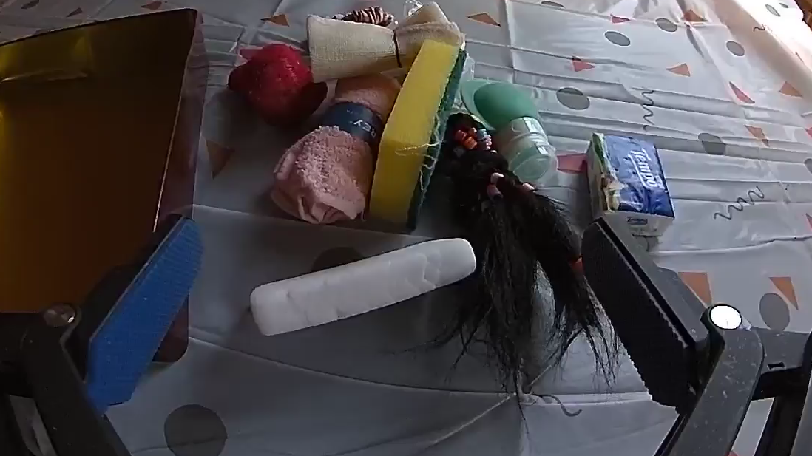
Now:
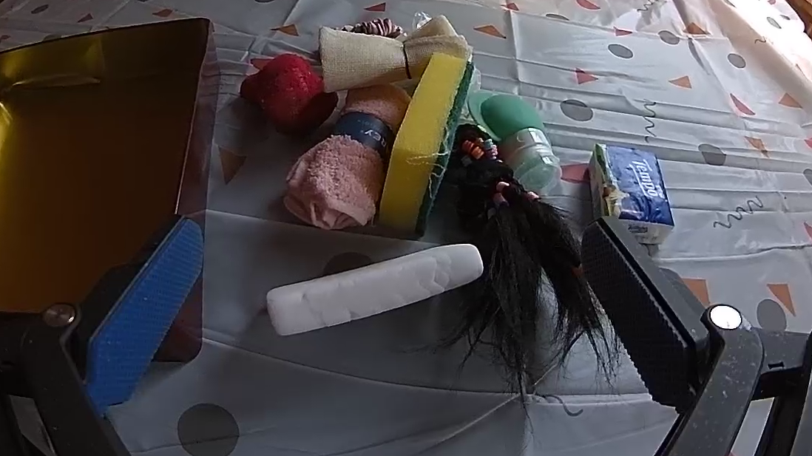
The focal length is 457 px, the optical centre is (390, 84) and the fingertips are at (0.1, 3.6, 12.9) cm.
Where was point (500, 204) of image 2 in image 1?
[494, 197]
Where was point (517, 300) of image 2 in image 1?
[511, 298]
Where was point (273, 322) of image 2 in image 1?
[257, 321]
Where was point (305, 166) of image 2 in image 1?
[292, 158]
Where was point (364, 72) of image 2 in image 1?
[353, 61]
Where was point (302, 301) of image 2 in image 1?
[286, 299]
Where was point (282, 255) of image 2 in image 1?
[270, 250]
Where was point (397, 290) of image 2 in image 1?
[386, 287]
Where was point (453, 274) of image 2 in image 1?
[445, 271]
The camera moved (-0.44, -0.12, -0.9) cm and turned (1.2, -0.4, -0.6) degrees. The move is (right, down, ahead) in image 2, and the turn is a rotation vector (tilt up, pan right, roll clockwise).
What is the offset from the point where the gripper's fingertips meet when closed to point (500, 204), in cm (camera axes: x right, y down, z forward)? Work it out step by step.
Match in image 1: (494, 197)
Lens distortion: small
With the camera's turn undone = (494, 197) rotated by (-1.2, 0.4, 0.6) degrees = (497, 209)
Shift in y = 209 - 204 = 5 px, too small to triangulate
Depth: about 24.3 cm
Right of the camera: about 6.1 cm
Down from the camera: about 6.7 cm
Offset = (right, down, depth) - fingertips = (6.1, 6.7, 24.3) - (0.1, 3.6, 12.9) = (6.0, 3.1, 11.4) cm
If I closed now, would that point be between the fingertips? no
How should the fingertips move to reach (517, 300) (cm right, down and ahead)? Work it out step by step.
Match in image 1: (511, 298)
Lens distortion: too large to triangulate
Depth: about 17.8 cm
Right of the camera: about 5.5 cm
Down from the camera: about 9.4 cm
Offset = (right, down, depth) - fingertips = (5.5, 9.4, 17.8) - (0.1, 3.6, 12.9) = (5.4, 5.8, 4.9) cm
If I closed now, would that point be between the fingertips? no
